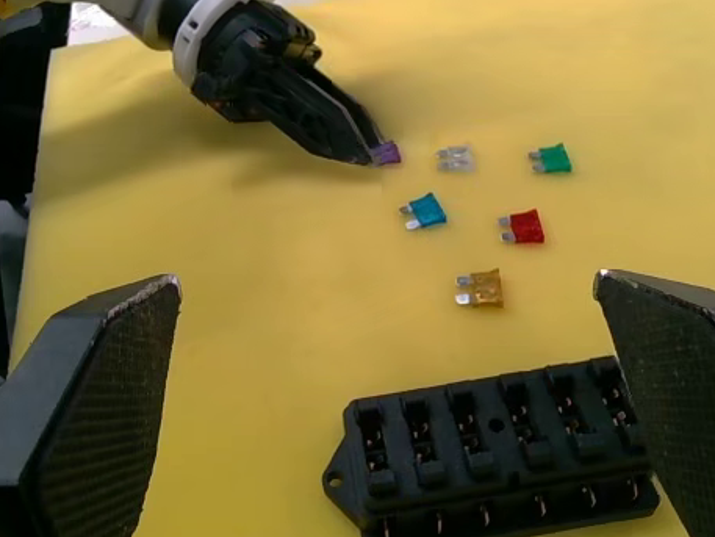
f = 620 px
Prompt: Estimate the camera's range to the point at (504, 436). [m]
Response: 0.188 m

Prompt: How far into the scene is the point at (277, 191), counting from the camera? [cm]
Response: 29.7 cm

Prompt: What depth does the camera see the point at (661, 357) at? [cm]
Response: 8.8 cm

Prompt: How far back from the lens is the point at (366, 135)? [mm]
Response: 316 mm

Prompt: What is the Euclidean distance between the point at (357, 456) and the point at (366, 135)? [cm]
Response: 17.9 cm

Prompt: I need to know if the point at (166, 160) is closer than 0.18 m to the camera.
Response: no

